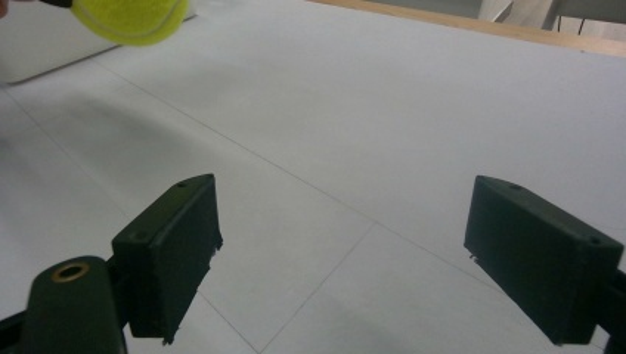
Question: Where along the depth axis is the spot at pixel [172, 120], counting from the camera?
Answer: 11.2 in

Question: Is the held ball seen at [129, 18] more remote from the camera than the spot at pixel [306, 90]? Answer "None" if you can't see it.
Answer: no

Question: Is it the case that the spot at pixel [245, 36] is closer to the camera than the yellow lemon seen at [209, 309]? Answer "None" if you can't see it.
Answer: None

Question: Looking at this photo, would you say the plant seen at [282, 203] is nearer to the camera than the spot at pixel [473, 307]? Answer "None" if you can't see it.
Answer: None

Question: distance camera the spot at pixel [133, 142]
Answer: 10.5 in

